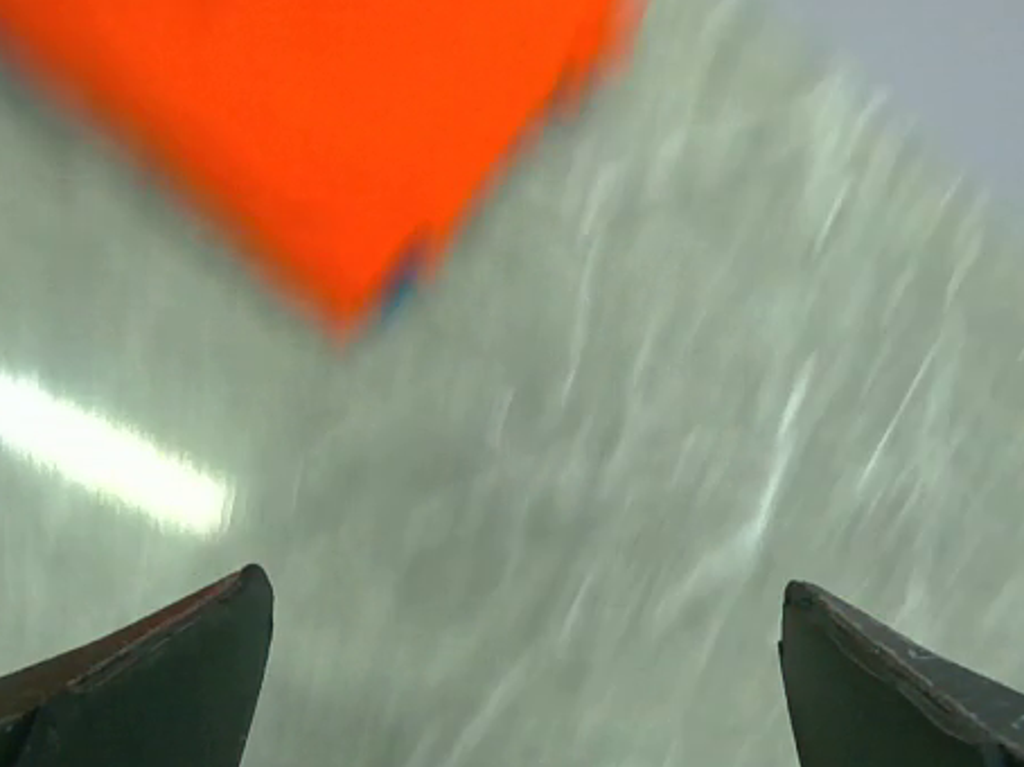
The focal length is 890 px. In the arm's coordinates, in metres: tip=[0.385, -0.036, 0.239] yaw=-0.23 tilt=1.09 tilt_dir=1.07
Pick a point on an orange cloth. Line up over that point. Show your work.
Orange cloth: pixel (332, 93)
Spot straight below the gripper: (292, 608)
Gap right in the picture: about -0.004 m
Gap up in the picture: about 0.191 m
Picture right, in the arm's axes = (cos(yaw), sin(yaw)) = (cos(-0.23), sin(-0.23)) = (0.974, -0.228)
Picture up, in the arm's axes = (-sin(yaw), cos(yaw)) = (0.228, 0.974)
Move = gap right * picture right + gap up * picture up = -0.004 * (0.974, -0.228) + 0.191 * (0.228, 0.974) = (0.040, 0.187) m
Goal = tip + move = (0.385, -0.036) + (0.040, 0.187) = (0.425, 0.151) m
Length of the move = sqrt(0.040^2 + 0.187^2) = 0.191 m
Lined up before the move (within 0.02 m)? 0.191 >= 0.02, so no
